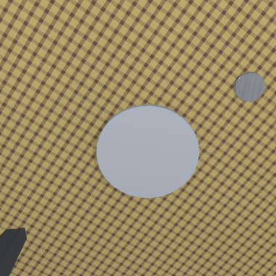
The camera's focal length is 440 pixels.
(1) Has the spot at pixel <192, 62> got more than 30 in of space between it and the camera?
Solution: no
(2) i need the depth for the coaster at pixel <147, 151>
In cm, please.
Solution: about 38.5 cm
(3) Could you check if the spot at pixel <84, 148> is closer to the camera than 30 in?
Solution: yes
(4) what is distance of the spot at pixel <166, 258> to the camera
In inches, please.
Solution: about 17.3 in
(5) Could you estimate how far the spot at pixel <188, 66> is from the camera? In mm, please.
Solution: about 357 mm
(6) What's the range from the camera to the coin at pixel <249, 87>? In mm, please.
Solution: about 361 mm
